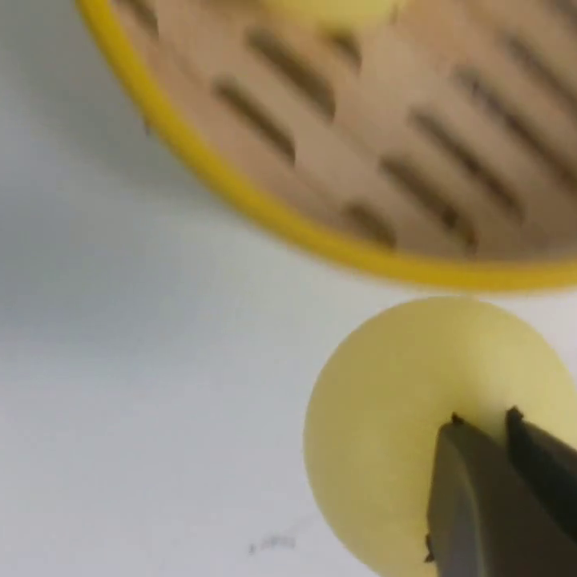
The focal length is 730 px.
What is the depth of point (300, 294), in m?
0.242
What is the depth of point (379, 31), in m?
0.194
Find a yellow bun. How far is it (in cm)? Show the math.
Pixel: (445, 357)
Edges: (324, 514), (536, 331)
Apparent size = √((536 − 324)² + (514 − 331)²) = 280 px
Physical size ≈ 5.0 cm
Distance from the camera = focal length × physical size ÷ apparent size = 730 × 5.0 ÷ 280 = 13.0 cm
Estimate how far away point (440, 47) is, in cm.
19.2
